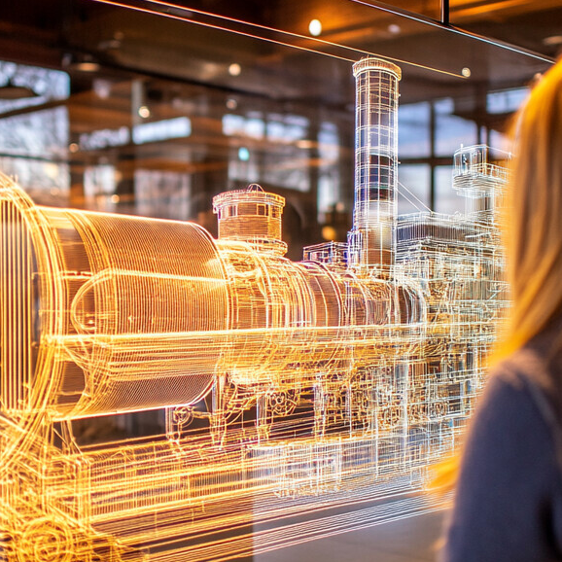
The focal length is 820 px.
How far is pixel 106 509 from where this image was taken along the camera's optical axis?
1981mm

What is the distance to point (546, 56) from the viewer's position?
11.0 ft

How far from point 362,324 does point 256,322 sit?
46cm

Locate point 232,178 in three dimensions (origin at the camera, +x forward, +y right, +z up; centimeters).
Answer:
(231, -14, 29)

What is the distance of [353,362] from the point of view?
254 centimetres

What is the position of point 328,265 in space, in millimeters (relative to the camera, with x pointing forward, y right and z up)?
(2491, 142, 45)

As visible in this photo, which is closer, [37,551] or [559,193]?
[559,193]

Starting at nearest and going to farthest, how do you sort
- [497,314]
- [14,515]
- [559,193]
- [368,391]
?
[559,193] → [14,515] → [368,391] → [497,314]

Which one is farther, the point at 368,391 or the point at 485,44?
the point at 485,44

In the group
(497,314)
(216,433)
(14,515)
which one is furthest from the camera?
(497,314)

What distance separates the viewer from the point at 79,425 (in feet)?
6.34

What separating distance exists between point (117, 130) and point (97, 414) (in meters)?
0.72

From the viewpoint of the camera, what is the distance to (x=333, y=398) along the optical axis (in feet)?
8.16

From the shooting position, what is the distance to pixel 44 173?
195cm

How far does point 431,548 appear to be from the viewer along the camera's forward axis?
2.88 m

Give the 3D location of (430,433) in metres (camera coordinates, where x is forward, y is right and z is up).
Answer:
(2.80, 0.51, -0.52)

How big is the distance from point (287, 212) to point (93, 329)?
745 mm

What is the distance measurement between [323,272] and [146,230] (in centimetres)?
62

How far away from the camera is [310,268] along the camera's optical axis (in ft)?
7.96

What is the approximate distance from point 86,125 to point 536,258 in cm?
141

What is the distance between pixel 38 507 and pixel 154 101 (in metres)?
1.08

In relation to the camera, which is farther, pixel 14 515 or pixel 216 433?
pixel 216 433

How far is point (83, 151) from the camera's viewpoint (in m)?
2.04
